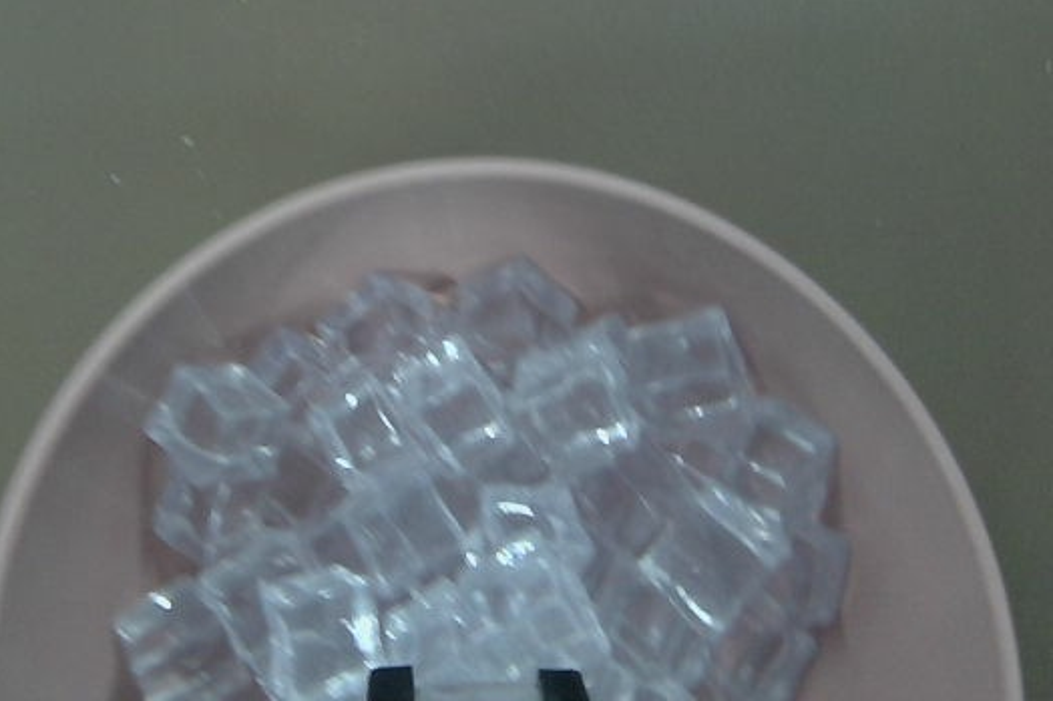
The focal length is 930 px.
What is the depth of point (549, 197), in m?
0.199
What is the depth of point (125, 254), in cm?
28.6
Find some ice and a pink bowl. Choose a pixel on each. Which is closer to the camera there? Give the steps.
Ice: pixel (216, 420), depth ≈ 21.7 cm
Pink bowl: pixel (925, 629), depth ≈ 19.5 cm
Comparison: 19.5 < 21.7
Answer: pink bowl
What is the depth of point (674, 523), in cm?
21.5
